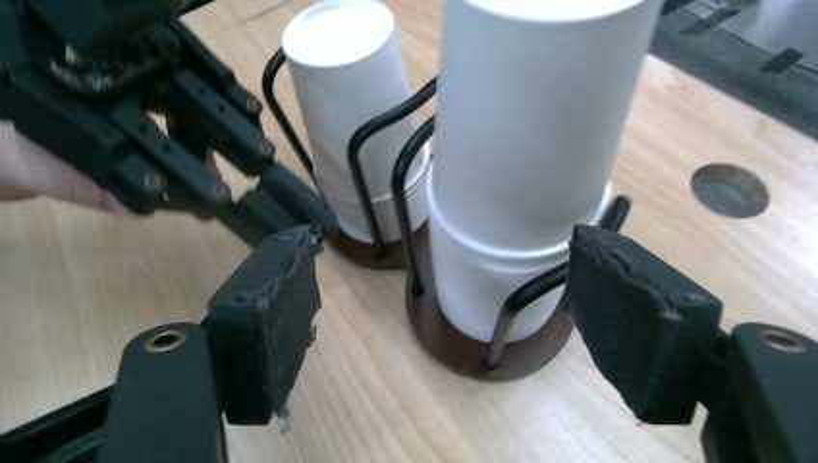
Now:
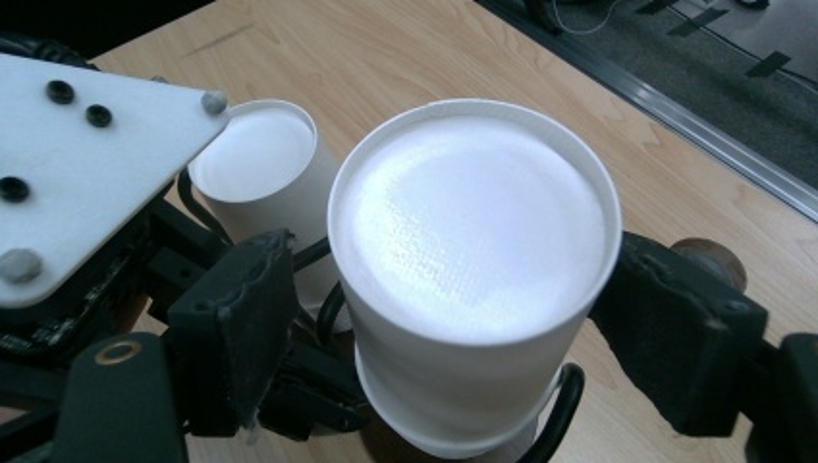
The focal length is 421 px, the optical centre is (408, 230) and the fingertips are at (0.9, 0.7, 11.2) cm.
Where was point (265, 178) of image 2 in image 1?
[346, 52]
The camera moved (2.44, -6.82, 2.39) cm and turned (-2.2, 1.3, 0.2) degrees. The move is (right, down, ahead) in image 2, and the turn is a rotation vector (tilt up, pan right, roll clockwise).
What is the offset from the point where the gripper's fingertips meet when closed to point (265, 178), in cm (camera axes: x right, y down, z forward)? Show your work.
In image 1: (346, 52)
Lens distortion: small
Corrected for the turn = (346, 52) rotated by (2.2, -1.3, -0.2) degrees = (334, 32)
Disparity in y = 32 - 178 = -146 px
Pixels from centre = 32 - 230 = -198 px
Depth = (focal length * move down - pixels from centre * move ahead) / disparity = (421 * (-6.82) - (-198) * 2.39) / (-146) = (-2871.22 - (-473.22)) / (-146) = -2398 / (-146) = 16.4 cm
Right of the camera = (x - centre x) * depth / focal length = (265 - 408) * 16.4 / 421 = -5.6 cm
Down from the camera = (y - centre y) * depth / focal length = (178 - 230) * 16.4 / 421 = -2.0 cm
Offset = (right, down, depth) - fingertips = (-5.6, -2.0, 16.4) - (0.9, 0.7, 11.2) = (-6.5, -2.7, 5.2) cm
Between the fingers? no
